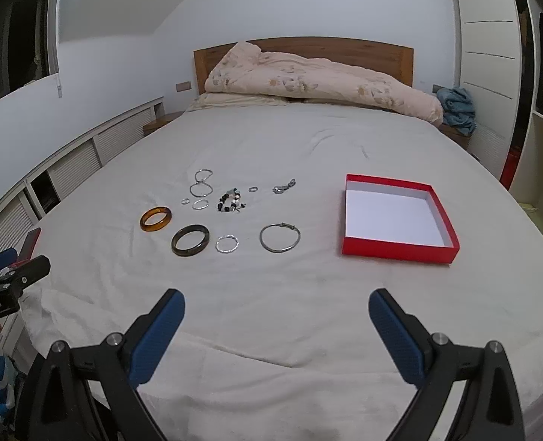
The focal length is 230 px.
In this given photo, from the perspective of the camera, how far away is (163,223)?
0.44 meters

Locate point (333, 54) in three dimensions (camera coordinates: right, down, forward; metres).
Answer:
(0.465, -1.269, 1.386)

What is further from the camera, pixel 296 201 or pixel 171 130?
pixel 171 130

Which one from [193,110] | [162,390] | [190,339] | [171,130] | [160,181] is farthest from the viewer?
[193,110]

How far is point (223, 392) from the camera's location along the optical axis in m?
0.20

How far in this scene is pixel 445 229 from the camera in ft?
1.10

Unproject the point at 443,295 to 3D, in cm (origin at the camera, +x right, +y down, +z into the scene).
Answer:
(25.7, 11.1, 26.1)

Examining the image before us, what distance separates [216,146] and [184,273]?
0.57 metres

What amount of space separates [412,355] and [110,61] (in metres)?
2.08

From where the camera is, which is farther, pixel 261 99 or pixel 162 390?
pixel 261 99

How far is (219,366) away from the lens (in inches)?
8.84

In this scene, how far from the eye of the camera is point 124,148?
5.126ft

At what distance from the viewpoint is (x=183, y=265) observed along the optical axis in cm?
35.8

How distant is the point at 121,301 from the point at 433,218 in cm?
59.2

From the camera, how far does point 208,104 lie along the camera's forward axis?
145.6cm

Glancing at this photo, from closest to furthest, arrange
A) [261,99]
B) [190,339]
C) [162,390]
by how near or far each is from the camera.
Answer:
[162,390] → [190,339] → [261,99]

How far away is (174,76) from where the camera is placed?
5.698 feet

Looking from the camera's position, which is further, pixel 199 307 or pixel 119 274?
pixel 119 274

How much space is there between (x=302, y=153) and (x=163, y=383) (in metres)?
0.66

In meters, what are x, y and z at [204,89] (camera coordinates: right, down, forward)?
(-0.607, -1.169, 1.762)

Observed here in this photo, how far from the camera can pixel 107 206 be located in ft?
1.76

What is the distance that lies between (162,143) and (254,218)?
0.77m

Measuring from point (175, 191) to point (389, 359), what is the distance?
565mm
